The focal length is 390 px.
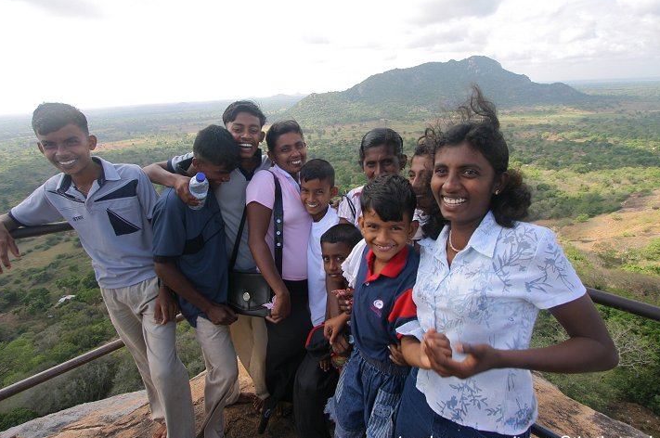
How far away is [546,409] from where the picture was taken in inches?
120

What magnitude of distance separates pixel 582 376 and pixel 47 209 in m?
14.3

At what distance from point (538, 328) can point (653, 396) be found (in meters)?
3.64

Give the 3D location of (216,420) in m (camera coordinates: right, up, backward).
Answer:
(-0.65, -1.16, -2.29)

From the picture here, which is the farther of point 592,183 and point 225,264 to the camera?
point 592,183

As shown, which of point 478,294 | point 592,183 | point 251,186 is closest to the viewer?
point 478,294

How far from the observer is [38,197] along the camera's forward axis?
218 cm

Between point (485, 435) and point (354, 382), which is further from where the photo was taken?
point (354, 382)

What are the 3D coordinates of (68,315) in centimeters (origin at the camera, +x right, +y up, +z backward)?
(-1485, -543, -2235)

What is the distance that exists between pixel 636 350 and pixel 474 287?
14461mm

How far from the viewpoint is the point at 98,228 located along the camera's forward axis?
221 centimetres

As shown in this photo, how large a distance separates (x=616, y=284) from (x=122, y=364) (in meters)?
21.8

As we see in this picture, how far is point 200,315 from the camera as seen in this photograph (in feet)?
7.42

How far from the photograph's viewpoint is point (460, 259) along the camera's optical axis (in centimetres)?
141

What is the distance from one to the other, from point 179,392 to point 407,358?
136cm

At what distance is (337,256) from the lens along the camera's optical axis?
2114 millimetres

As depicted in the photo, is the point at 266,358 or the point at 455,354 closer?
the point at 455,354

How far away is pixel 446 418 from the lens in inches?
57.2

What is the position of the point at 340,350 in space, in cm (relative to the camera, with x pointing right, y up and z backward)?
(5, -66, -200)

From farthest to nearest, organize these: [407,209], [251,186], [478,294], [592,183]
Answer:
[592,183] → [251,186] → [407,209] → [478,294]

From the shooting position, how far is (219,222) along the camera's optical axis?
2.22 meters

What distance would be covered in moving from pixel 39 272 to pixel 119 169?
3518cm

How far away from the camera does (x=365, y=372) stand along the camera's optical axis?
72.1 inches
